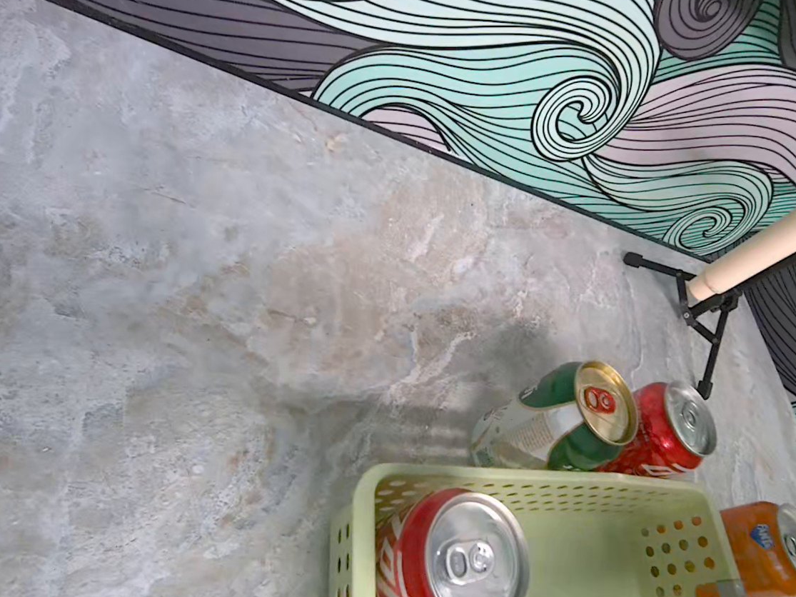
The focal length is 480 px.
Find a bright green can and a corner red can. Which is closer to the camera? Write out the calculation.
Bright green can: at (567, 425), depth ≈ 29.5 cm
Corner red can: at (452, 573), depth ≈ 20.2 cm
Depths: 20.2 < 29.5
Closer to the camera: corner red can
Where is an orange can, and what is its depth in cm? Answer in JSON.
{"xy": [777, 550], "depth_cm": 34.3}
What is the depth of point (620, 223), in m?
0.704
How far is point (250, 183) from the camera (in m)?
0.369
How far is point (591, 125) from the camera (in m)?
0.557
